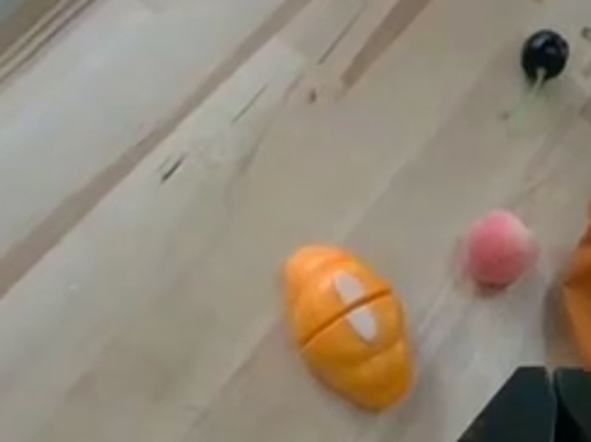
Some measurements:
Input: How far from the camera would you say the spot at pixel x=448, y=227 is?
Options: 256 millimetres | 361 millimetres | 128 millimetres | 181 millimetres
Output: 361 millimetres
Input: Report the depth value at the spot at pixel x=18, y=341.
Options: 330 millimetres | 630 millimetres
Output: 330 millimetres
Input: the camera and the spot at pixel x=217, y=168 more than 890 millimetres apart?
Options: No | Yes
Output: No
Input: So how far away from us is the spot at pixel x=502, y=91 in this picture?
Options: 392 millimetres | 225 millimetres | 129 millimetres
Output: 392 millimetres
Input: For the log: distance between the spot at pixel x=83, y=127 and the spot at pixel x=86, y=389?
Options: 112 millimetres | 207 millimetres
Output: 112 millimetres
